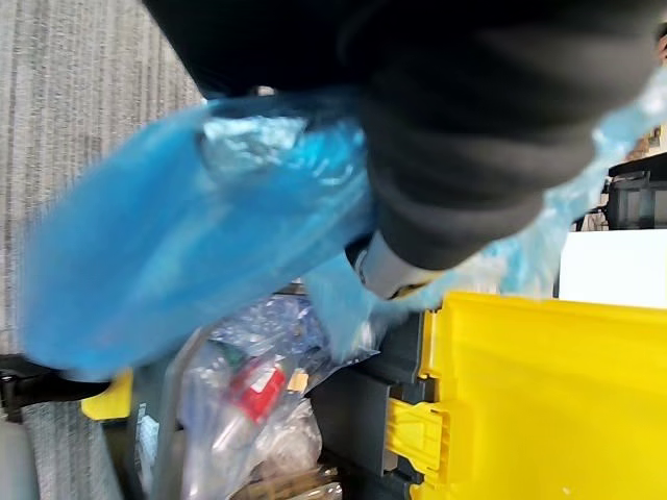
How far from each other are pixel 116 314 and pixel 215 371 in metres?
0.19

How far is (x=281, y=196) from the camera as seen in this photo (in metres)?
0.10

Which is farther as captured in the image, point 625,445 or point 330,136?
point 625,445

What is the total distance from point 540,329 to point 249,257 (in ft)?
1.06

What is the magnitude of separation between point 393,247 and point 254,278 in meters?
0.06

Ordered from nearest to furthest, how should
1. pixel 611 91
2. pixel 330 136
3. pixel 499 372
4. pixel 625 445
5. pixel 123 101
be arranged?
pixel 611 91
pixel 330 136
pixel 625 445
pixel 499 372
pixel 123 101

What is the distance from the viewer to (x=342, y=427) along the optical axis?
1.322 feet

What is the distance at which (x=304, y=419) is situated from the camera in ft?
1.39

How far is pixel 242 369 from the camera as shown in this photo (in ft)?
1.08

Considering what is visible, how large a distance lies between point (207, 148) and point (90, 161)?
0.50m

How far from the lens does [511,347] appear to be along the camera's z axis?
0.34m

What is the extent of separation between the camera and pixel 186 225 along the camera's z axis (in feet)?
0.36

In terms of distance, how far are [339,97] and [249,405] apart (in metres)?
0.33

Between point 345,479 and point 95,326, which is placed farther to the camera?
point 345,479

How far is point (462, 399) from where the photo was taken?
0.37 m

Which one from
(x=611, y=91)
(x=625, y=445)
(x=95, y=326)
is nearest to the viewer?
(x=611, y=91)

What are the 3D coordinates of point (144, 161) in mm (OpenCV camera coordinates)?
(-59, -29, 94)

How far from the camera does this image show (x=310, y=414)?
430mm

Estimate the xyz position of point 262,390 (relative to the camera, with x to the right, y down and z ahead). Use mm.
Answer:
(-88, 142, 343)

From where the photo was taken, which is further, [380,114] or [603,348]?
[603,348]

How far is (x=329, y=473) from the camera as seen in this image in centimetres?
39.0

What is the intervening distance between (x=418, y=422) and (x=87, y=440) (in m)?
0.48

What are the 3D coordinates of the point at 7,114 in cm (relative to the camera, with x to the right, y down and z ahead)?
(-43.0, -18.6, 39.6)
